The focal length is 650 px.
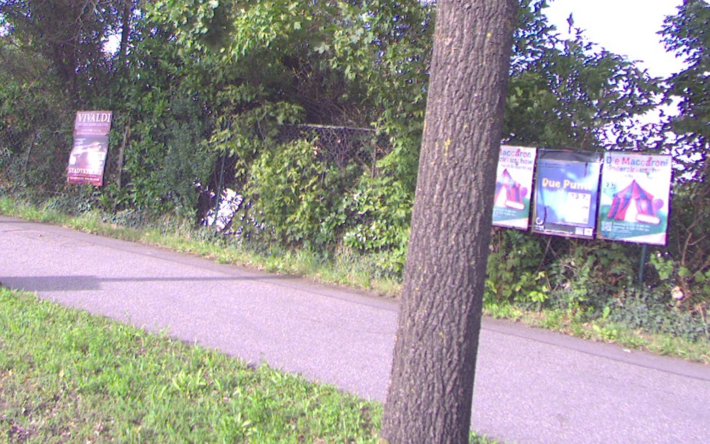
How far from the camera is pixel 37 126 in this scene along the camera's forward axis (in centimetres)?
1048

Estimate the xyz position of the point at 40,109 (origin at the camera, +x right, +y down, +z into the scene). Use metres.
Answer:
(-5.61, -1.92, 10.84)

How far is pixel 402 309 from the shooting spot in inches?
270

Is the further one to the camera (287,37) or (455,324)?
(287,37)

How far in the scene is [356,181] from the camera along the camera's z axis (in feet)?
27.5

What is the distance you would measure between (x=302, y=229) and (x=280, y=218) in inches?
13.3

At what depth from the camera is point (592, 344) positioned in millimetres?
6375

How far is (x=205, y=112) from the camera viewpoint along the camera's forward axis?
9.61m

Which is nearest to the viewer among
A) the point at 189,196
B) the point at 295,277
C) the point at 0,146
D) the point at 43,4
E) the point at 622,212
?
the point at 622,212

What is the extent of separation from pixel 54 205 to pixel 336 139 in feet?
16.2

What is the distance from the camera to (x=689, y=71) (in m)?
7.80

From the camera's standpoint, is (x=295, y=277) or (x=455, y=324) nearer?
(x=455, y=324)

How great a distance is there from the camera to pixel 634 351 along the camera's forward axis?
20.6 feet

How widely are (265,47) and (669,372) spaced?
5.55 m

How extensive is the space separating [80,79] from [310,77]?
15.6 ft

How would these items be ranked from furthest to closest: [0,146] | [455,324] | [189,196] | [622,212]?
[0,146] → [189,196] → [622,212] → [455,324]

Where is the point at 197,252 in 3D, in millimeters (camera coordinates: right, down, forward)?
(-2157, 394, 8614)

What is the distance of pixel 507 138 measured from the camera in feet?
7.41

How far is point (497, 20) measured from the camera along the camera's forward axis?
2239 mm

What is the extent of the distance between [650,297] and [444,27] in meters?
5.39

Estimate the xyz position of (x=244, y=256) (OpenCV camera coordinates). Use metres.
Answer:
(-1.49, 0.43, 8.53)

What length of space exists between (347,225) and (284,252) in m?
0.93
